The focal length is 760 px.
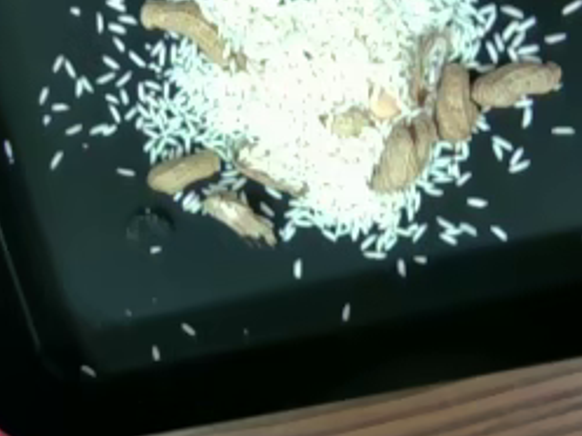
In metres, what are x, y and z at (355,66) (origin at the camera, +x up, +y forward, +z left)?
(0.049, 0.255, -0.019)

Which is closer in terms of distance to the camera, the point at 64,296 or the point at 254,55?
the point at 254,55

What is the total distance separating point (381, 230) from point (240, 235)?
0.157ft

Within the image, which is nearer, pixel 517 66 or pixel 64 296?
pixel 517 66

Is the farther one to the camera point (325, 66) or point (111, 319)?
point (111, 319)

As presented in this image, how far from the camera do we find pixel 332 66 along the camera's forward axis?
0.255 metres

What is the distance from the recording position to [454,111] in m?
0.258

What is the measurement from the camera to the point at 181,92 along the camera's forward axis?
10.26 inches

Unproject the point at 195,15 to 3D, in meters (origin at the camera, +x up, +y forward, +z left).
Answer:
(0.068, 0.254, 0.032)

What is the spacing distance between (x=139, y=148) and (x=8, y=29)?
0.064 m

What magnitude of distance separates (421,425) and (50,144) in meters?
0.169

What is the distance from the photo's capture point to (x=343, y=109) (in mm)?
258

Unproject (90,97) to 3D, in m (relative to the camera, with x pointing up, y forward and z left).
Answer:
(0.043, 0.262, 0.071)

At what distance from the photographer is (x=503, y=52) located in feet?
0.844

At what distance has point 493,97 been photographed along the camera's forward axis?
0.258 meters

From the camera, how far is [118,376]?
28.6 centimetres

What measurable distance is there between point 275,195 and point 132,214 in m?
0.052

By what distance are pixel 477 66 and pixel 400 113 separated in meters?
0.027

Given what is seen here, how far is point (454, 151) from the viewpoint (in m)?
0.264

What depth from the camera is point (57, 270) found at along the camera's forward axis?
0.278 meters
